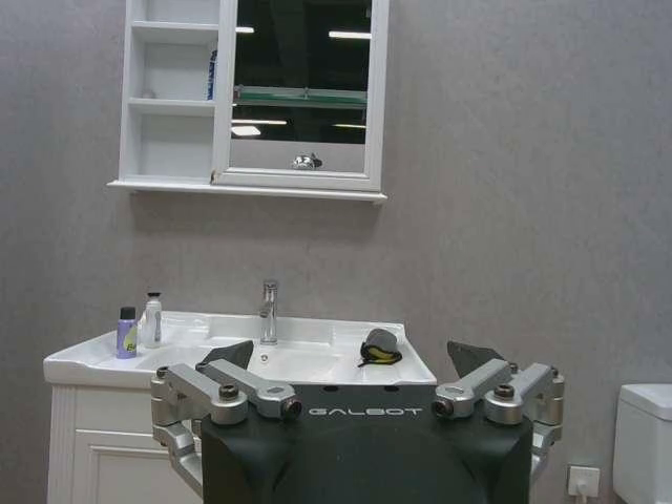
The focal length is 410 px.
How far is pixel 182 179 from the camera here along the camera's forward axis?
1.183m

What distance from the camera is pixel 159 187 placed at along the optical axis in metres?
1.152

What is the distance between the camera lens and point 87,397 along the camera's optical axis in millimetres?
826

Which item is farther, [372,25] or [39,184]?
[39,184]

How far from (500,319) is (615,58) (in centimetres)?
88.3

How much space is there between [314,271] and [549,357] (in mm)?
757

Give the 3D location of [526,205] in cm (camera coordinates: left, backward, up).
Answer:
(-60.6, -126.6, 15.6)

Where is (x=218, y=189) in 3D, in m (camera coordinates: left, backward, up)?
(0.318, -1.156, 0.187)

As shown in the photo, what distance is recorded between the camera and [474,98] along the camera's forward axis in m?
1.257

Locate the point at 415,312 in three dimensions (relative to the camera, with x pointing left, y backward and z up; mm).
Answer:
(-261, -1279, -178)

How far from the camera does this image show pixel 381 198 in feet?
3.793

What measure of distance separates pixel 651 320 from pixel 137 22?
5.913 ft

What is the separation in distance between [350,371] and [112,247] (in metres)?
0.840

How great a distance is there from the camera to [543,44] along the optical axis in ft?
4.100

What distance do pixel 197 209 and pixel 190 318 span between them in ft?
1.116

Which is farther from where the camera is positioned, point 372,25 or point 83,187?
point 83,187

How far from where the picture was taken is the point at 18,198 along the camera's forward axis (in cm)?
128.7

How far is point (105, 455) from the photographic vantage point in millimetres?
831

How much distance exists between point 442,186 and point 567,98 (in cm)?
47.3

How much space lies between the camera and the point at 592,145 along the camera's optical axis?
49.43 inches
